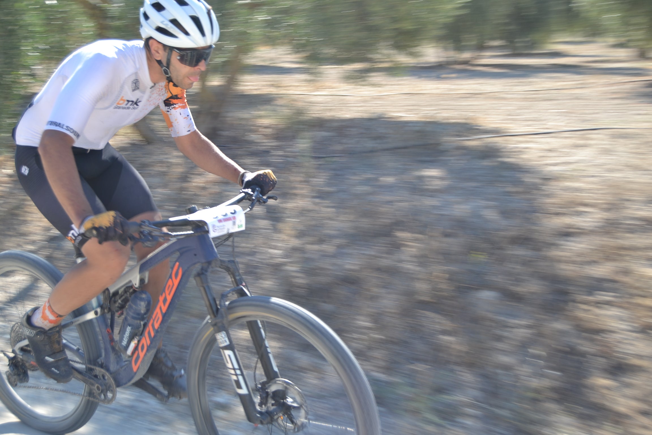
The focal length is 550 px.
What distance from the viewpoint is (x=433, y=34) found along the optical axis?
6.89m

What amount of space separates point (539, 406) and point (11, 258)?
2925 millimetres

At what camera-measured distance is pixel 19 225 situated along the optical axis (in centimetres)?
541

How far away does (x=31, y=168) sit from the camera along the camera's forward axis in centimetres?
266

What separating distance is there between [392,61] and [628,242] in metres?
4.04

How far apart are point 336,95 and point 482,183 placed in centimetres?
463

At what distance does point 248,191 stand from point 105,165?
824 mm

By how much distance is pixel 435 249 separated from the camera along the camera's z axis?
390 centimetres

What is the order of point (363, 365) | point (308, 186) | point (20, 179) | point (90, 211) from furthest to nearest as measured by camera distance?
point (308, 186)
point (363, 365)
point (20, 179)
point (90, 211)

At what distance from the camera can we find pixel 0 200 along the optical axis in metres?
5.91

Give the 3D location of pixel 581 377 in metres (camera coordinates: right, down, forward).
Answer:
(1.36, 0.85, 2.90)

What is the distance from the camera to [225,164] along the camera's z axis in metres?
2.97

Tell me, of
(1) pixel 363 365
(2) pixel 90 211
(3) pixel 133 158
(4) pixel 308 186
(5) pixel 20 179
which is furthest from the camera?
(3) pixel 133 158

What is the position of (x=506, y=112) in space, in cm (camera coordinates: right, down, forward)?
(242, -140, 733)

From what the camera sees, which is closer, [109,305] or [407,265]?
[109,305]

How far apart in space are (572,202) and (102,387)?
3447 mm

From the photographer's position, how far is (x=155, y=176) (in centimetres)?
583

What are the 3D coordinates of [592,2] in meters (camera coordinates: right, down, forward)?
(4.30, -3.46, 8.80)

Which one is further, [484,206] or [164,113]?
[484,206]

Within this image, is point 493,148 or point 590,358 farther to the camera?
point 493,148

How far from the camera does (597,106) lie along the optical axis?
7.30m

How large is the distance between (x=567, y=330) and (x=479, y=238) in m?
0.98

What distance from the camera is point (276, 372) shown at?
2457 millimetres
